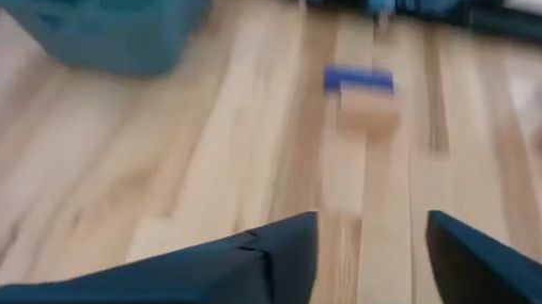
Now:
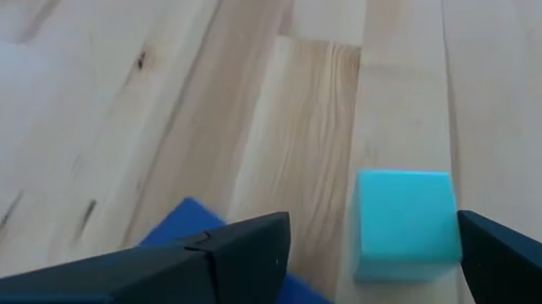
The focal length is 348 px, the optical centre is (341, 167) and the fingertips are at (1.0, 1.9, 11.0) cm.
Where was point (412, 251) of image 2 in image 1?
out of view
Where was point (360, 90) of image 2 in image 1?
[362, 249]
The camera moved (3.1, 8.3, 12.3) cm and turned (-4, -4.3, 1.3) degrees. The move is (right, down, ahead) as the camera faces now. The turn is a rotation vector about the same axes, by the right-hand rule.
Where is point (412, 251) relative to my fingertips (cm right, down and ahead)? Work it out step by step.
Match in image 1: out of view, so can't triangulate
Depth by eye ≈ 10.1 cm
Right of the camera = (x - centre x) * depth / focal length = (412 - 341) * 10.1 / 348 = 2.1 cm
Down from the camera = (y - centre y) * depth / focal length = (251 - 167) * 10.1 / 348 = 2.4 cm
Offset = (right, down, depth) - fingertips = (2.1, 2.4, 10.1) - (1.0, 1.9, 11.0) = (1.1, 0.5, -0.9) cm
Between the fingers? yes
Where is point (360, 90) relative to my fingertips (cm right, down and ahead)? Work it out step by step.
Match in image 1: (362, 249)
Lens distortion: small
Without the rotation = (362, 249) rotated by (4, 4.3, -1.3) degrees = (389, 223)
Disparity in y = 223 - 90 = 133 px
Pixels from centre = 223 - 167 = 56 px
Depth = (focal length * move down - pixels from centre * move ahead) / disparity = (348 * 8.3 - 56 * 12.3) / 133 = (2888.4 - 688.8) / 133 = 2199.6 / 133 = 16.5 cm
Right of the camera = (x - centre x) * depth / focal length = (360 - 341) * 16.5 / 348 = 0.9 cm
Down from the camera = (y - centre y) * depth / focal length = (90 - 167) * 16.5 / 348 = -3.7 cm
Offset = (right, down, depth) - fingertips = (0.9, -3.7, 16.5) - (1.0, 1.9, 11.0) = (-0.1, -5.6, 5.5) cm
Between the fingers? no
